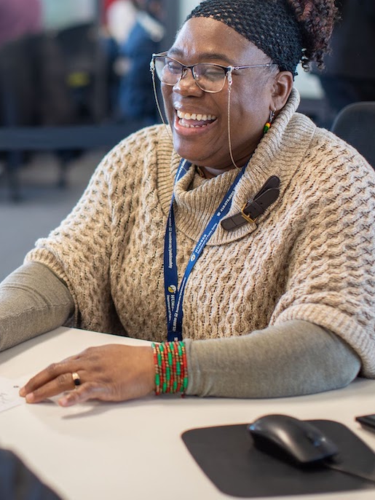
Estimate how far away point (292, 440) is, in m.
2.034
